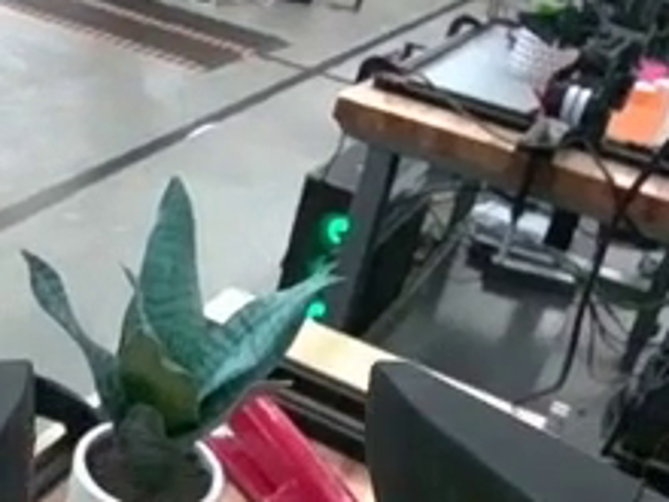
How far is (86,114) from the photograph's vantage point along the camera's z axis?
3.868m

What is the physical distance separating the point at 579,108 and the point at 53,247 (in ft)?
5.439

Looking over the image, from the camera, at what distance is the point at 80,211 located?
3.056 meters

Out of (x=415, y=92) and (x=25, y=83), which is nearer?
(x=415, y=92)

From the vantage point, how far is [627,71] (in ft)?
5.605

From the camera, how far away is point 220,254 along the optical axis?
301.2cm

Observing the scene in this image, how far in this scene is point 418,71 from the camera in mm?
2058

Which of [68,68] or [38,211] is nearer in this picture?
[38,211]

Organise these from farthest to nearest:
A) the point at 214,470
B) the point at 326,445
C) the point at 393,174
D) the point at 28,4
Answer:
the point at 28,4 > the point at 393,174 > the point at 326,445 > the point at 214,470

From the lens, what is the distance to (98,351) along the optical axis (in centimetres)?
57.8

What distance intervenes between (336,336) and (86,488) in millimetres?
422

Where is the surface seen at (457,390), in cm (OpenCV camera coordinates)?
(1.1, 1.3, 10.0)

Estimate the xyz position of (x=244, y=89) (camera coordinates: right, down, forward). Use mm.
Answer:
(-428, -746, 4571)

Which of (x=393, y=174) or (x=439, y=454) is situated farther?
(x=393, y=174)

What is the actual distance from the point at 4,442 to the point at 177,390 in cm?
48.8

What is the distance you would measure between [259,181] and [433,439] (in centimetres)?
354.8

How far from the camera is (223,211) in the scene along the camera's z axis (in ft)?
10.831

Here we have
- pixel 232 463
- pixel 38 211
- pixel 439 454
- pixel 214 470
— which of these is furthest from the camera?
pixel 38 211

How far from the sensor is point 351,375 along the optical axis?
0.915m

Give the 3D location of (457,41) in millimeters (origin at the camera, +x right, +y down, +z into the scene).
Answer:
(267, -480, 2348)

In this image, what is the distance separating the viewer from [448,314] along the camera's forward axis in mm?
2535

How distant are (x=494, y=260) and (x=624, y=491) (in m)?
2.715

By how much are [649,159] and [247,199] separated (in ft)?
6.114
